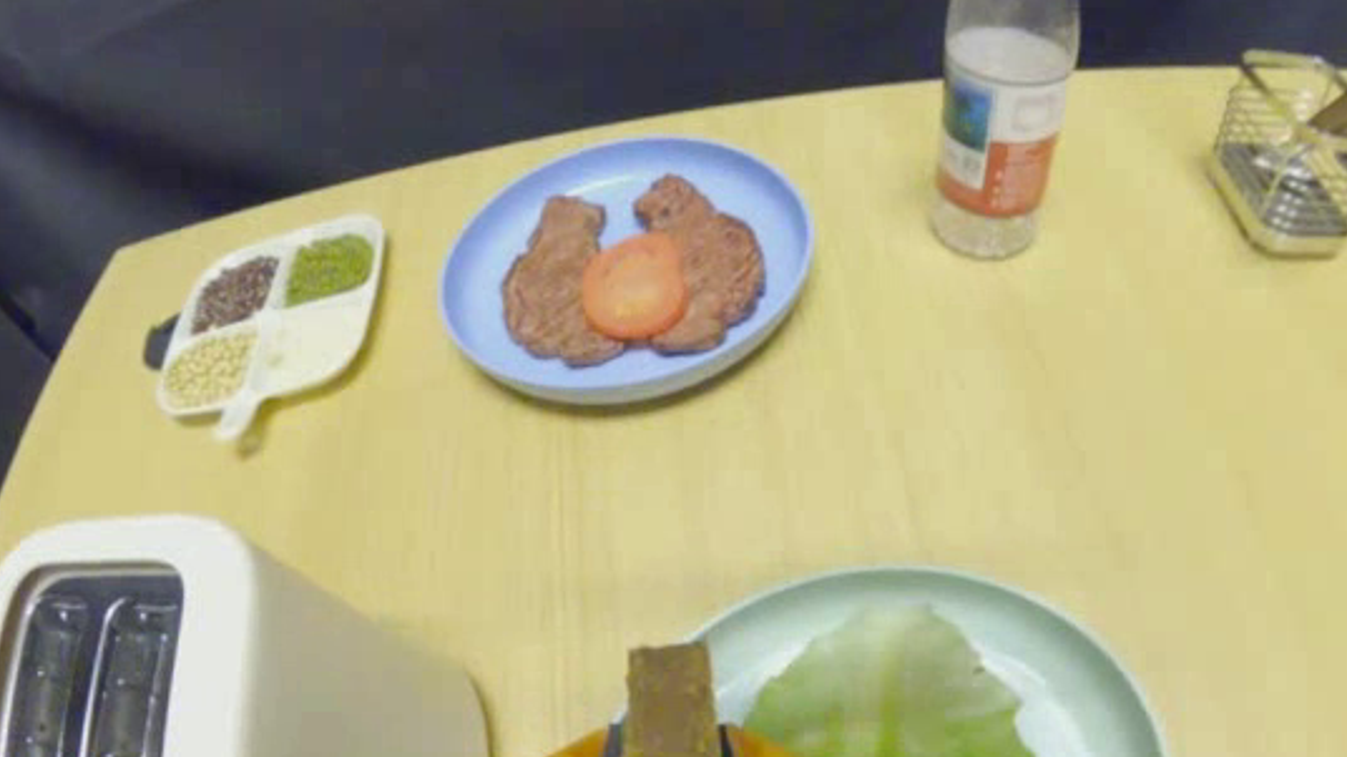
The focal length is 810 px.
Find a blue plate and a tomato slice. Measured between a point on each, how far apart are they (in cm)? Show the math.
Blue plate: pixel (601, 172), depth ≈ 49.4 cm
Tomato slice: pixel (634, 277), depth ≈ 41.9 cm
Difference across the image ≈ 9.4 cm
Depth difference = 49.4 − 41.9 = 7.5 cm
Total distance = √(difference across the image² + depth difference²) = √(9.4² + 7.5²) = 12.0 cm
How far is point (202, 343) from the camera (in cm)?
44.4
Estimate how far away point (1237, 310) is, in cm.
37.9
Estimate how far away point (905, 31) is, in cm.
63.0
